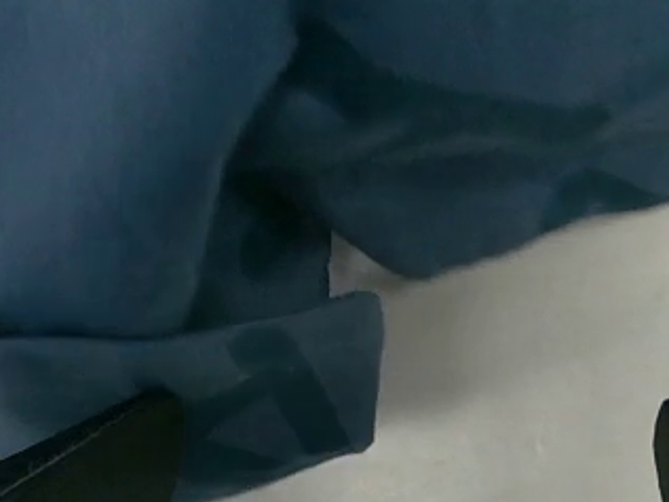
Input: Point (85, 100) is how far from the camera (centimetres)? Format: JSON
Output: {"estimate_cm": 12.4}
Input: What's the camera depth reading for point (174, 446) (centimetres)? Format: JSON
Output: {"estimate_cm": 15.4}
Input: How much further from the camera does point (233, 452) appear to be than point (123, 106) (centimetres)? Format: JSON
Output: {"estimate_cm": 4.2}
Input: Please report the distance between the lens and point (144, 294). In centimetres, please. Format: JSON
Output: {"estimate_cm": 13.5}
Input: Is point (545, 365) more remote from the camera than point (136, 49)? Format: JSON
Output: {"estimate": true}
